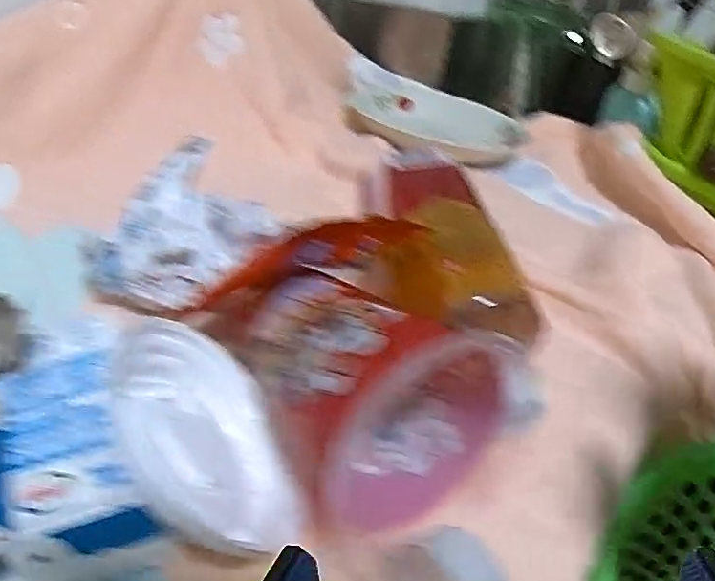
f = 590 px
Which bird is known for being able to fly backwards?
The hummingbird

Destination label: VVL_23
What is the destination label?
VVL_23

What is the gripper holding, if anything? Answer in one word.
Nothing

dist the peach towel at (46, 101) to the blue-and-white carton at (46, 445)? Tell me briefly.
Straight line: 34.6 cm.

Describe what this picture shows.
A blurry view of a peach cloth with a red tub, a white bowl-like item, a blue-and-white package and other wrappers on it, with green plastic baskets at the edges.

What distance is the point at (129, 538) from the camera at? Tell me briefly.
Approximately 17.7 cm.

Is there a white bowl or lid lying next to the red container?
Yes, there is.

